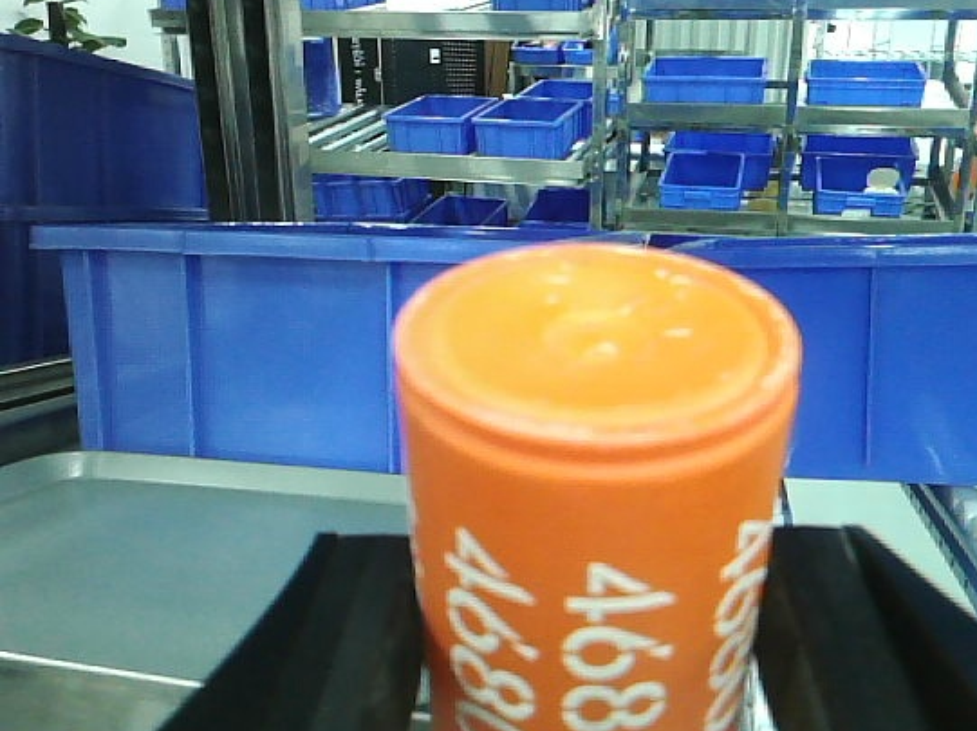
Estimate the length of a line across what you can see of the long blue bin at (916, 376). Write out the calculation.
Real span: about 17.7 cm
Opposite edges: (916, 239), (916, 481)
Span in the image = 481 - 239 = 242 px
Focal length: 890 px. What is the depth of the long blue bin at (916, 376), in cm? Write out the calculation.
Distance = focal length * real span / span in the image = 890 * 17.7 / 242 = 65.1 cm
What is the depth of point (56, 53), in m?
0.866
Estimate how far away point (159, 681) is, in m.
0.330
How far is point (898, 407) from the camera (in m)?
0.636
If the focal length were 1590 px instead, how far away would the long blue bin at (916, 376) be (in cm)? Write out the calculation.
Distance = focal length * real span / span in the image = 1590 * 17.7 / 242 = 116.3 cm
